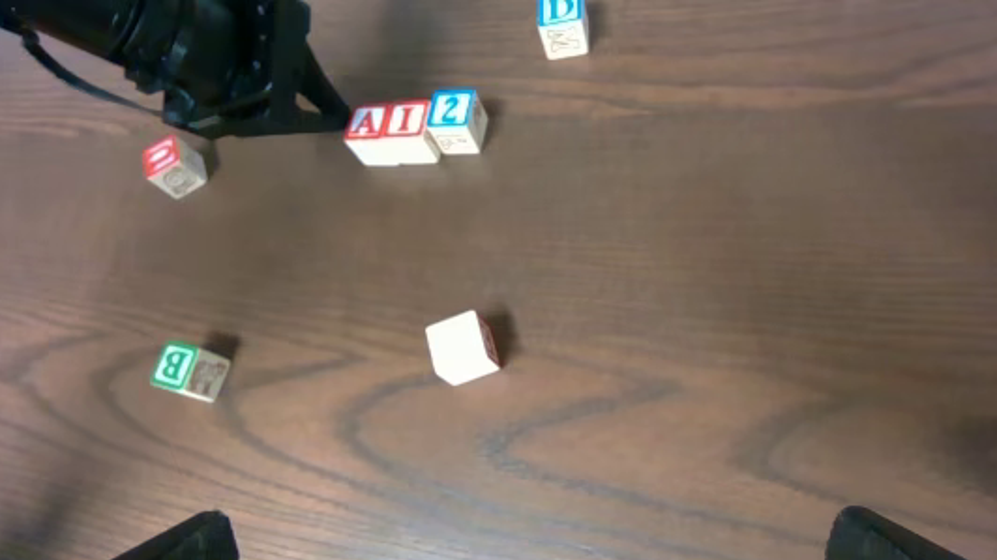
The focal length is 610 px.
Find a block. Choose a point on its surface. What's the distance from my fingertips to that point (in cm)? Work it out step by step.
Where the fingertips would meet: at (521, 557), depth ≈ 9.5 cm
Block: at (460, 336), depth ≈ 34.1 cm
Ahead = object depth − fingertip depth = 34.1 − 9.5 = 24.6 cm
Right of the fingertips ≈ -3.5 cm
Down from the fingertips ≈ -3.4 cm
Distance = √(ahead² + right² + down²) = √(24.6² + (-3.5)² + (-3.4)²) = 25.1 cm
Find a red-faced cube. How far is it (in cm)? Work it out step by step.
Pixel: (405, 132)
Edges: (403, 101), (416, 163)
Apparent size = √((416 − 403)² + (163 − 101)²) = 63 px
True size ≈ 4.1 cm
Depth = focal length × true size / apparent size = 610 × 4.1 / 63 = 39.7 cm
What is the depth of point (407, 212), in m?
0.416
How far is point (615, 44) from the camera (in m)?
0.418
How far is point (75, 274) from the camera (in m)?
0.483
